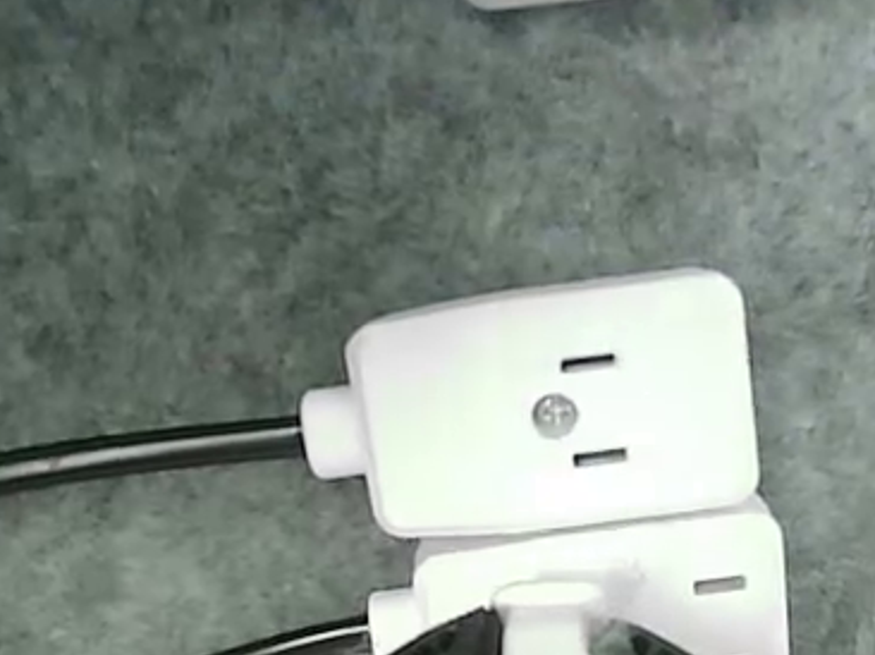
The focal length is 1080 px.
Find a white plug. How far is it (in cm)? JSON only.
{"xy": [582, 405], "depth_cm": 15.2}
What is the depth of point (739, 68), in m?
0.163
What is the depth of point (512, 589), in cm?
15.3
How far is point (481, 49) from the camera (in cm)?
15.8
